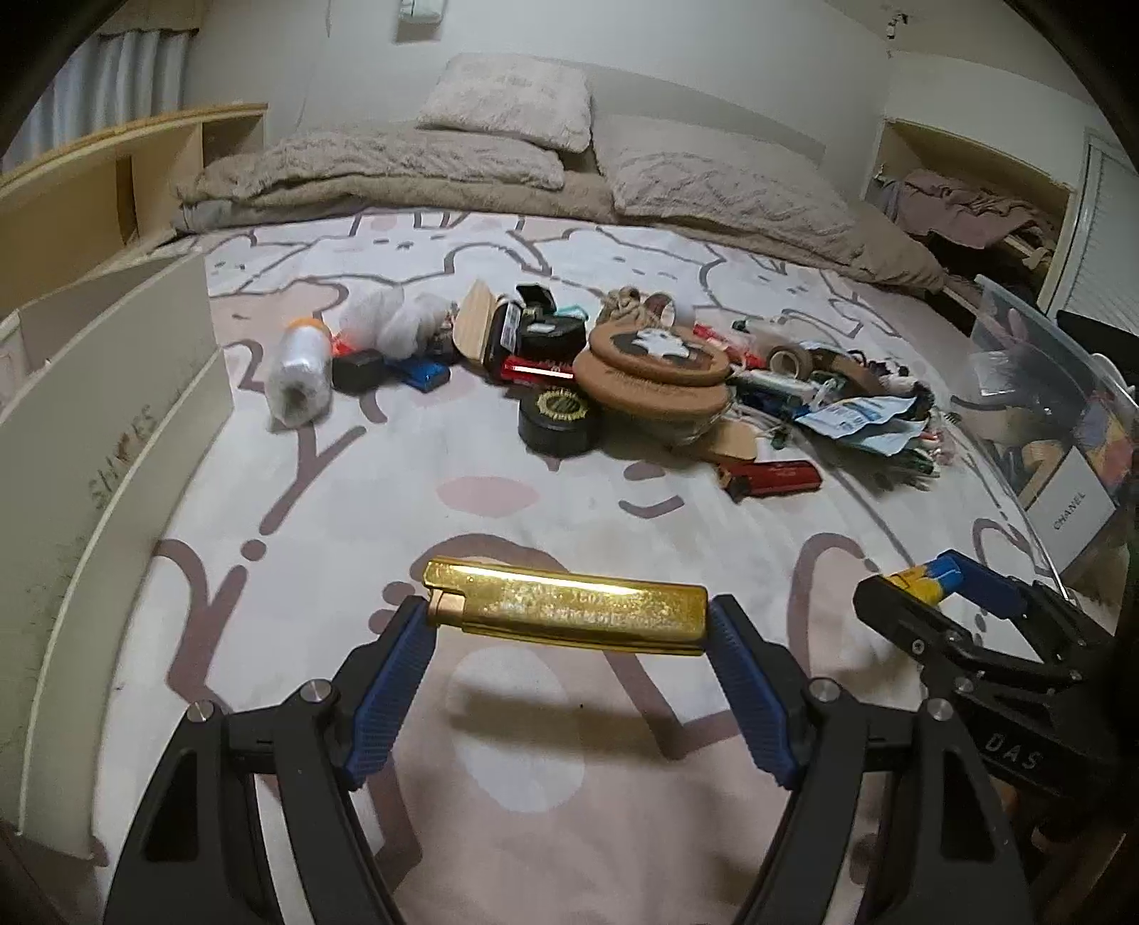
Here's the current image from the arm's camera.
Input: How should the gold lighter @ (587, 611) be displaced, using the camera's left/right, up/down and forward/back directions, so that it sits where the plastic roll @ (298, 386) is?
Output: left by 16.7 cm, up by 9.4 cm, forward by 11.4 cm
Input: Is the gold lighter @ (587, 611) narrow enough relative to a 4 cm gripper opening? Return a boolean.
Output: true
